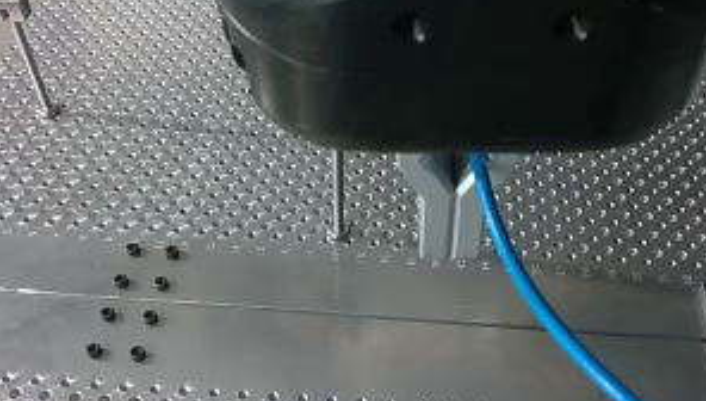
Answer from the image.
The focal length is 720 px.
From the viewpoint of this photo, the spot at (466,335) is 53 centimetres away.
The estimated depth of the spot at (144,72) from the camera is 73 centimetres.
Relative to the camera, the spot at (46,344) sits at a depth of 53 centimetres.
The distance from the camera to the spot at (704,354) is 52 centimetres.
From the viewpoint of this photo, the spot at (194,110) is 70 centimetres away.
